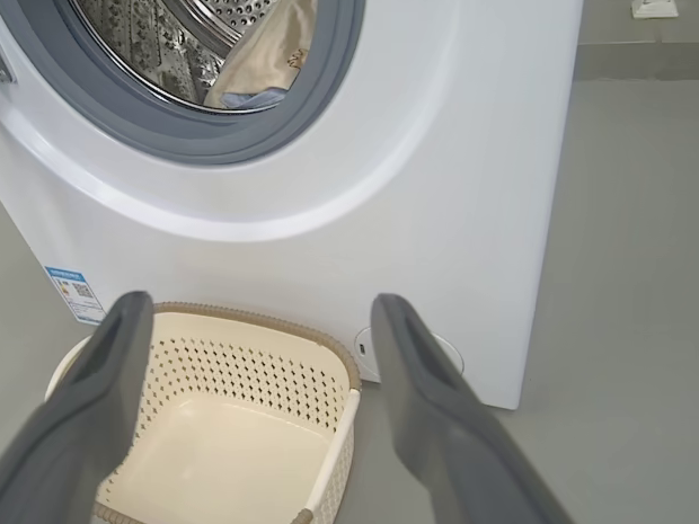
Which is nearer in depth, the spot at pixel column 608, row 163 or the spot at pixel column 141, row 486?

spot at pixel column 141, row 486

camera to the spot at pixel column 116, row 107 distance pls
Report lengths in centimeters. Leave out the unit.

47.3

What depth does the camera see the spot at pixel column 554, row 85 at in centimeters? Leave out the unit.

34.1

In terms of depth, which comes first from the camera: the spot at pixel column 1, row 322 or the spot at pixel column 342, row 23?

spot at pixel column 342, row 23

Please report the distance between the lens and the spot at pixel column 118, row 201. Report lengths in centimeters. Leave out the unit.

52.7

Please compute the straight-line distance between the spot at pixel column 116, row 107 and the spot at pixel column 608, row 163. Report lengths in centimeters. Leave out the unit.

68.6

